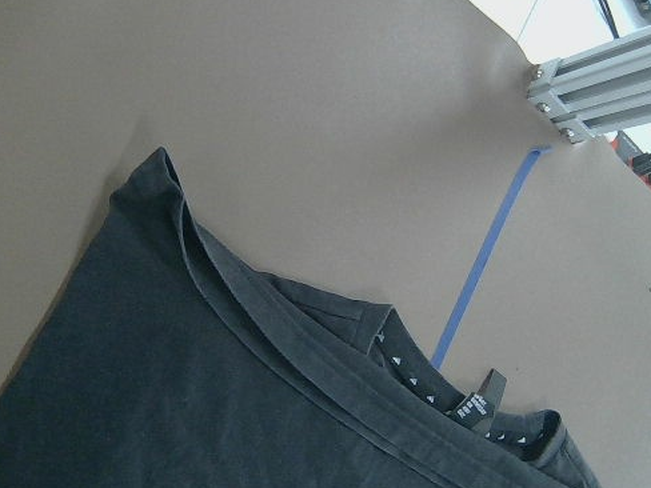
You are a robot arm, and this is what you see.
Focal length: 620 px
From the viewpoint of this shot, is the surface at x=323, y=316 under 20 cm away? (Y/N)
N
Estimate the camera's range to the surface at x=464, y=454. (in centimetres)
44.4 cm
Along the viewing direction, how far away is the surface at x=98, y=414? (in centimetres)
32.7 cm
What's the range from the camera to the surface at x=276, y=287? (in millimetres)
381 mm
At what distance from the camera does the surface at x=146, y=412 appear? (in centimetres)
33.5 cm
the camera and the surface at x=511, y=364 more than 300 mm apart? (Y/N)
Y
